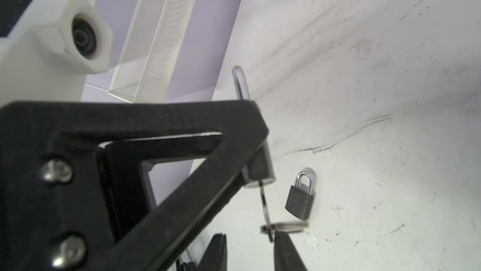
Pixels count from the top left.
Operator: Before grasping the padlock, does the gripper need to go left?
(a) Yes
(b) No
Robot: b
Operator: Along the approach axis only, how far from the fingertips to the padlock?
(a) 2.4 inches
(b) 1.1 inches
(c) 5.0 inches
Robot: c
